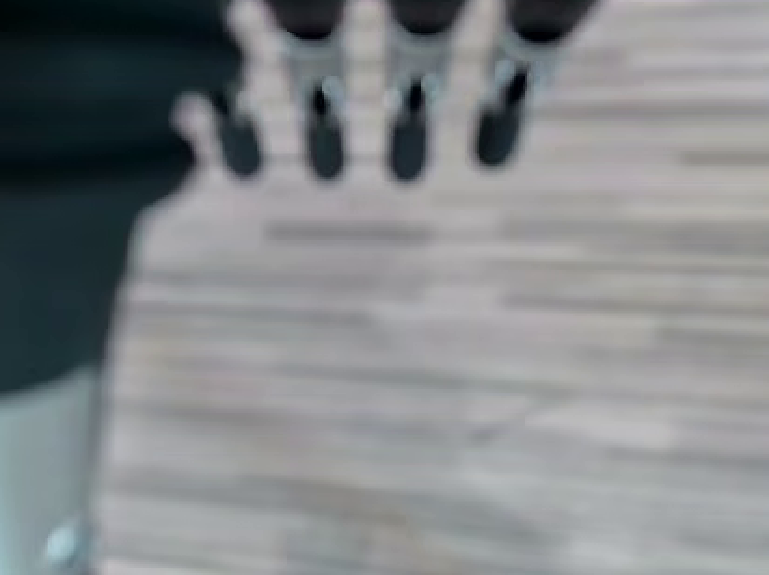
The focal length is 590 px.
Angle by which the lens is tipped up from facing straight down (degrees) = 24
